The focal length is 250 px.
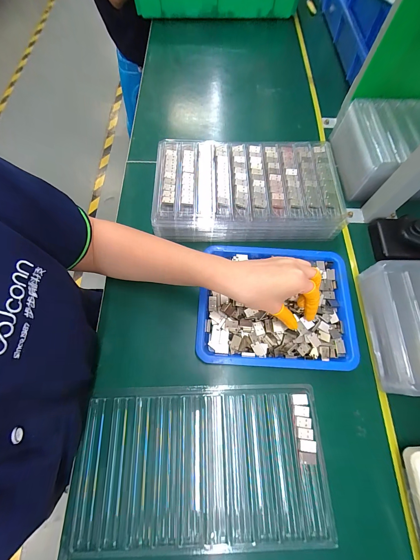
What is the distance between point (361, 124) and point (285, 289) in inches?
16.31

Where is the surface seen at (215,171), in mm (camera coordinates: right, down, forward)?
(9, -176, 397)

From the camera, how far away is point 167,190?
0.377m

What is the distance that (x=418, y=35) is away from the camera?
1.274 feet

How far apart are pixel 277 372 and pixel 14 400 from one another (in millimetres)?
293

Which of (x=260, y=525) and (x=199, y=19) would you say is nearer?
(x=260, y=525)

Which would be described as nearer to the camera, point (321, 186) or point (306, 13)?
point (321, 186)

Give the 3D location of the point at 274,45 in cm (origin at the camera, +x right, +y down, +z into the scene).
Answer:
(17.6, -64.1, 67.0)

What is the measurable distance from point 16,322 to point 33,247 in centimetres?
6.7

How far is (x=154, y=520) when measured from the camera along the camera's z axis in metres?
0.277

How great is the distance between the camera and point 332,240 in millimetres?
405

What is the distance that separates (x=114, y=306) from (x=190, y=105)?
1.614 feet

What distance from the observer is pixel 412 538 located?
26.6 cm

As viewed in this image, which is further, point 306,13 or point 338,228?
point 306,13

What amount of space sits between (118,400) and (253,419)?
0.581 feet

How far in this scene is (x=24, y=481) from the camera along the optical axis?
19.3 cm

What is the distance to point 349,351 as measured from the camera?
334mm

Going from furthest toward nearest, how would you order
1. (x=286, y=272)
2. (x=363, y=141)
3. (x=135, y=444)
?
1. (x=363, y=141)
2. (x=135, y=444)
3. (x=286, y=272)

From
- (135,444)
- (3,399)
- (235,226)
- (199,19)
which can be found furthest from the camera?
(199,19)

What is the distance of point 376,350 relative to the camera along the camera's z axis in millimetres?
336

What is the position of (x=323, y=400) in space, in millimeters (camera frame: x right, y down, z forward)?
(151, 160, 325)

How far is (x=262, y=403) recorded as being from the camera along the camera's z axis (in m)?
0.322

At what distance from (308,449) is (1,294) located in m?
0.357
